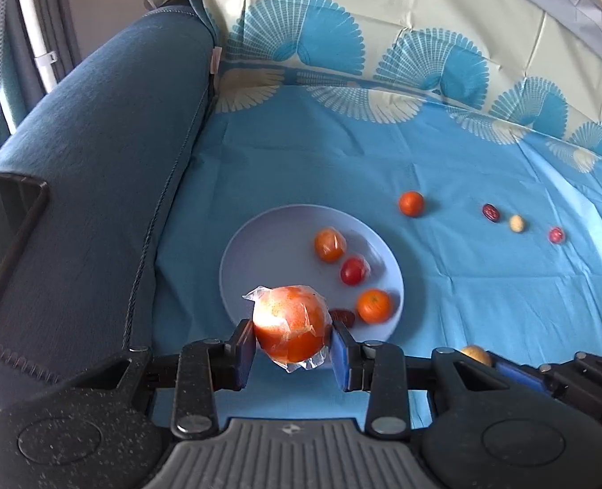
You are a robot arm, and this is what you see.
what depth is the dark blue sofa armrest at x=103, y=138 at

About 27.2cm.

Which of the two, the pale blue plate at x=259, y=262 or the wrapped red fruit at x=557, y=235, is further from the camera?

The wrapped red fruit is the more distant one.

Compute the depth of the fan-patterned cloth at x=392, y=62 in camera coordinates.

Somewhere near 57.6cm.

